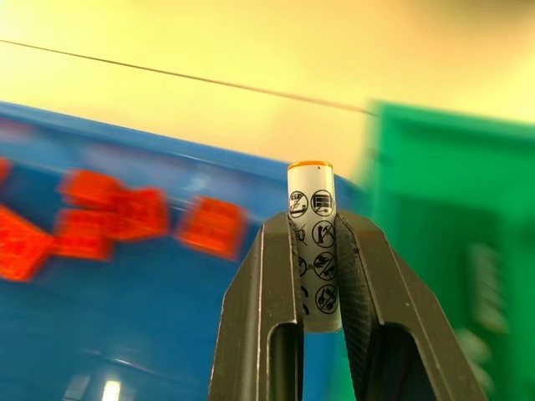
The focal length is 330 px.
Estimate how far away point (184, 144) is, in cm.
22.4
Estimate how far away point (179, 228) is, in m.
0.217
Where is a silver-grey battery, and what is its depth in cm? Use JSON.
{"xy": [312, 251], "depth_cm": 8.9}
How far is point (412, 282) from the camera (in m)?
0.064
